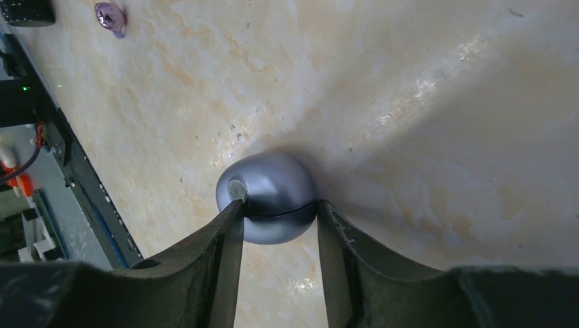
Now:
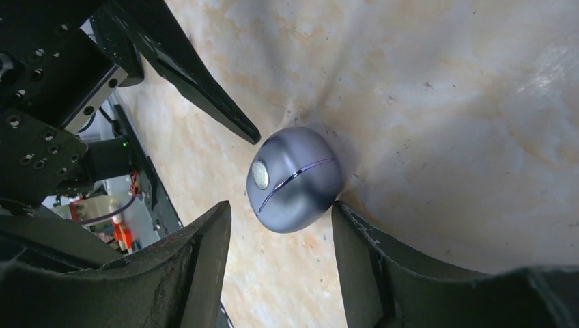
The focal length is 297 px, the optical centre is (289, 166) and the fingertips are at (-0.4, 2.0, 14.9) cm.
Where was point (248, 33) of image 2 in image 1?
[197, 38]
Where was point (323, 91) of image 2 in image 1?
[267, 121]
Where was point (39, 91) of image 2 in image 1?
out of view
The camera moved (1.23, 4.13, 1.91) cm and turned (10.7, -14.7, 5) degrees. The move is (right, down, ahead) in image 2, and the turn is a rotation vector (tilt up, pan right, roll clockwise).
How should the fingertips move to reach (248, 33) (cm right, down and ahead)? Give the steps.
Match in image 1: (197, 38)
Lens distortion: small
Without the rotation = (197, 38) rotated by (-10.7, 14.7, -5) degrees = (272, 108)
Disparity in y = 108 - 33 = 75 px
Pixels from centre = 108 - 166 = -58 px
Depth = (focal length * move down - pixels from centre * move ahead) / disparity = (297 * 4.13 - (-58) * 1.91) / 75 = (1226.61 - (-110.78)) / 75 = 1337.39 / 75 = 17.8 cm
Right of the camera = (x - centre x) * depth / focal length = (248 - 289) * 17.8 / 297 = -2.5 cm
Down from the camera = (y - centre y) * depth / focal length = (33 - 166) * 17.8 / 297 = -8.0 cm
From the fingertips = (right, down, depth) - fingertips = (-2.5, -8.0, 17.8) - (-0.4, 2.0, 14.9) = (-2.1, -10.0, 2.9) cm
Is that point where the fingertips would close? no
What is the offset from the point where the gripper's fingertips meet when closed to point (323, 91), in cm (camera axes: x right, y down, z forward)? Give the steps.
Match in image 1: (267, 121)
Lens distortion: small
Without the rotation = (267, 121) rotated by (-10.7, 14.7, -5) degrees = (342, 176)
Disparity in y = 176 - 91 = 85 px
Pixels from centre = 176 - 166 = 10 px
Depth = (focal length * move down - pixels from centre * move ahead) / disparity = (297 * 4.13 - 10 * 1.91) / 85 = (1226.61 - 19.1) / 85 = 1207.51 / 85 = 14.2 cm
Right of the camera = (x - centre x) * depth / focal length = (323 - 289) * 14.2 / 297 = 1.6 cm
Down from the camera = (y - centre y) * depth / focal length = (91 - 166) * 14.2 / 297 = -3.6 cm
From the fingertips = (right, down, depth) - fingertips = (1.6, -3.6, 14.2) - (-0.4, 2.0, 14.9) = (2.0, -5.6, -0.7) cm
Is that point where the fingertips would close? no
